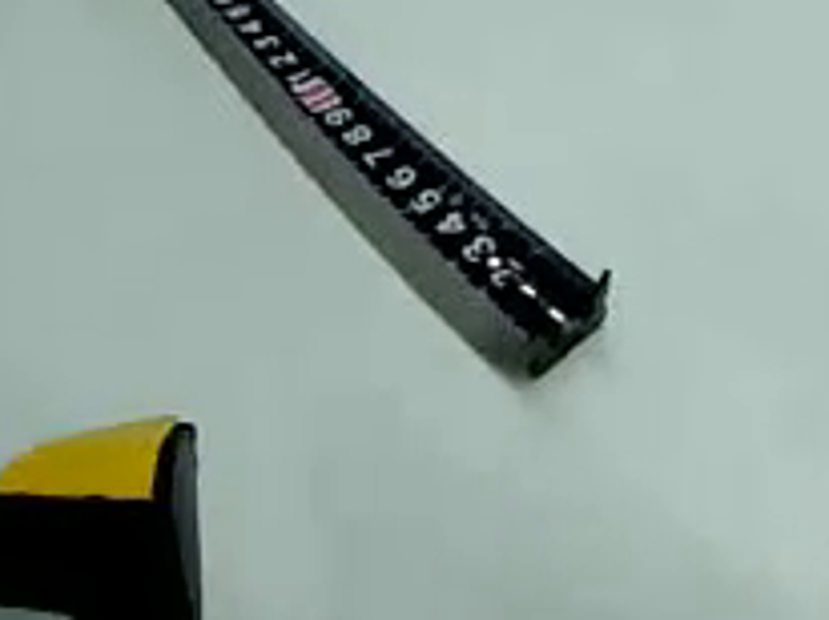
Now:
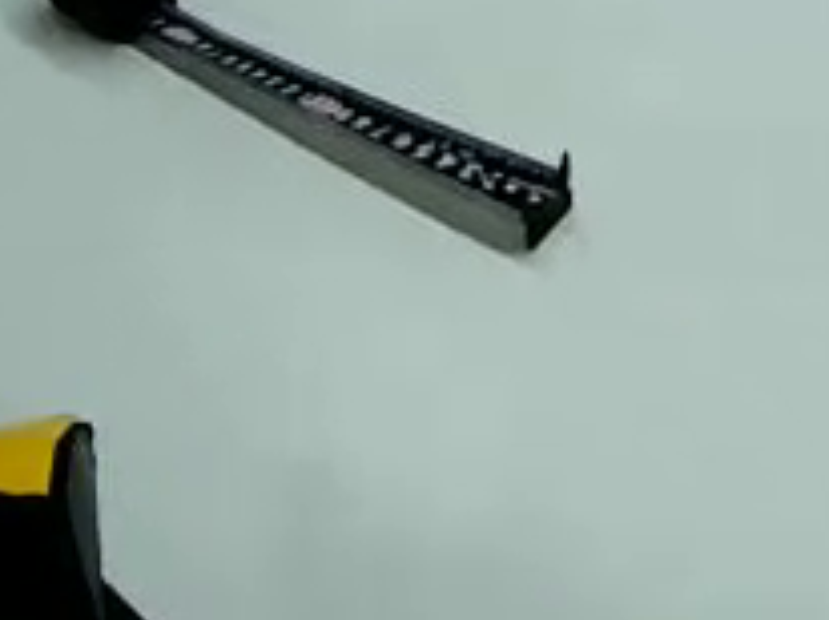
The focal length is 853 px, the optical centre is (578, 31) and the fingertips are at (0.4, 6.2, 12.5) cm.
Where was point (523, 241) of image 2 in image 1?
[529, 366]
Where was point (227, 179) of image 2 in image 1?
[186, 145]
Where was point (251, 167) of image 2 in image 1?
[217, 137]
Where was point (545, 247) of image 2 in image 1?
[554, 372]
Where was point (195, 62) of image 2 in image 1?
out of view
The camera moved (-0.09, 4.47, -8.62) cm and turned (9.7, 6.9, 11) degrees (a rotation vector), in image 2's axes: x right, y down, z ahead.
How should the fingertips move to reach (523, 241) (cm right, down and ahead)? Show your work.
In image 1: (529, 366)
Lens distortion: large, but it has little effect on this depth
With the camera's turn undone = (529, 366) rotated by (-9.7, -6.9, -11) degrees = (503, 564)
Parallax in y = 564 - 241 = 323 px
Pixels from centre = 564 - 31 = 533 px
Depth = (focal length · move down - pixels from centre · move ahead) / parallax = (853 · 4.47 - 533 · (-8.62)) / 323 = (3812.91 - (-4594.46)) / 323 = 8407.37 / 323 = 26.0 cm
Right of the camera = (x - centre x) · depth / focal length = (523 - 578) · 26.0 / 853 = -1.7 cm
Down from the camera = (y - centre y) · depth / focal length = (241 - 31) · 26.0 / 853 = 6.4 cm
From the fingertips = (right, down, depth) - fingertips = (-1.7, 6.4, 26.0) - (0.4, 6.2, 12.5) = (-2.1, 0.2, 13.5) cm
If I closed now, would that point be between the fingertips? no
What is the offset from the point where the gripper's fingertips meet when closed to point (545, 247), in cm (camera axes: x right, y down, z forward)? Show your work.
In image 1: (554, 372)
Lens distortion: large, but it has little effect on this depth
With the camera's turn undone = (554, 372) rotated by (-9.7, -6.9, -11) degrees = (531, 564)
Parallax in y = 564 - 247 = 317 px
Pixels from centre = 564 - 31 = 533 px
Depth = (focal length · move down - pixels from centre · move ahead) / parallax = (853 · 4.47 - 533 · (-8.62)) / 317 = (3812.91 - (-4594.46)) / 317 = 8407.37 / 317 = 26.5 cm
Right of the camera ≈ -1.1 cm
Down from the camera ≈ 6.9 cm
From the fingertips = (right, down, depth) - fingertips = (-1.1, 6.9, 26.5) - (0.4, 6.2, 12.5) = (-1.5, 0.7, 14.0) cm
If I closed now, would that point be between the fingertips? no
